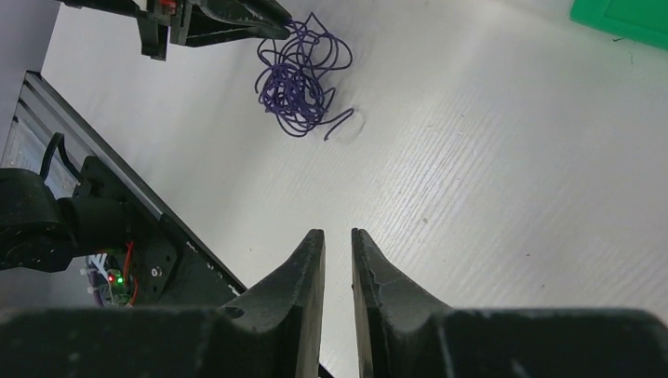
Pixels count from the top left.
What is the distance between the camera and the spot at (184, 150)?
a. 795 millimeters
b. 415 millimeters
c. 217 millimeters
b
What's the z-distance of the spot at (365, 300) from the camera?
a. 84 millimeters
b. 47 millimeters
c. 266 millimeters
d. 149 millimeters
a
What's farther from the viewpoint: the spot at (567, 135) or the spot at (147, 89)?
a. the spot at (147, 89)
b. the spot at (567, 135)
a
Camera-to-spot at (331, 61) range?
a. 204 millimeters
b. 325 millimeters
b
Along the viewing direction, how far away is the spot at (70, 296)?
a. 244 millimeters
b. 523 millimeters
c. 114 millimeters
b
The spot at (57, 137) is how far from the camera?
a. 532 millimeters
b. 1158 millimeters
a
